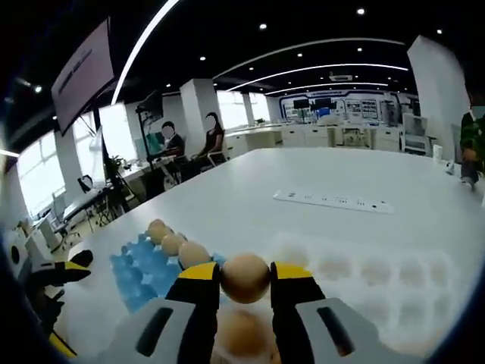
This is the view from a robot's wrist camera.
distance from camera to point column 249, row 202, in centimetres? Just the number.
40.1
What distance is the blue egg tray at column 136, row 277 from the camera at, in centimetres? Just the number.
17.1
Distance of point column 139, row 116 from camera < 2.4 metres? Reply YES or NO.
YES
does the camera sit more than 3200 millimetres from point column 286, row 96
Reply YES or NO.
YES
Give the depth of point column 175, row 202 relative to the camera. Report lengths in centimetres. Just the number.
48.9
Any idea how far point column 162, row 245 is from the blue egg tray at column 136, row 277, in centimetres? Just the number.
6.9
